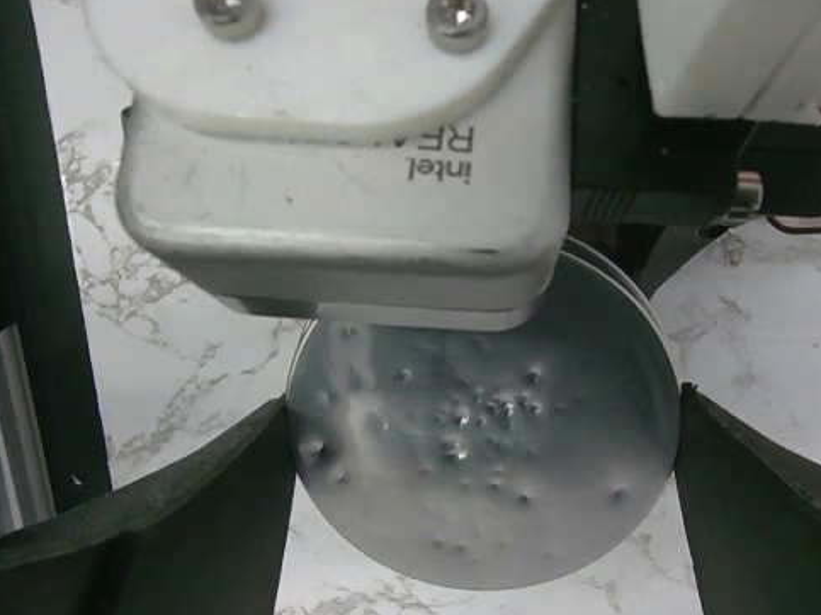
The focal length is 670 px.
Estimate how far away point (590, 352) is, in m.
0.14
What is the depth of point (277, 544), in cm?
12.7
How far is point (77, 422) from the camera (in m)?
0.27
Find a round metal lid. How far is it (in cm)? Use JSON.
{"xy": [486, 461], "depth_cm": 14.2}
